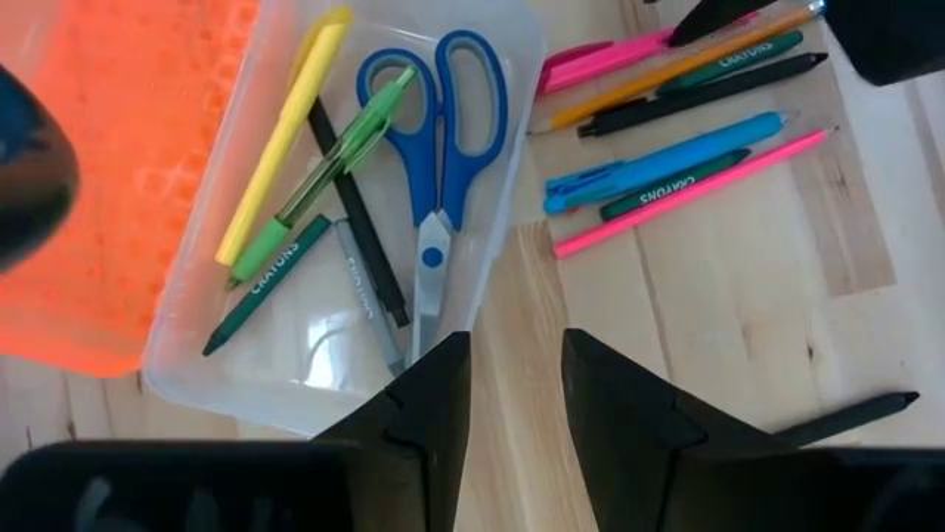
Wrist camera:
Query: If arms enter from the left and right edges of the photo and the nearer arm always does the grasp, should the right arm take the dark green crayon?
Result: No
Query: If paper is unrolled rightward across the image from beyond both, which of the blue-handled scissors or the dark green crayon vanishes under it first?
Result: The dark green crayon
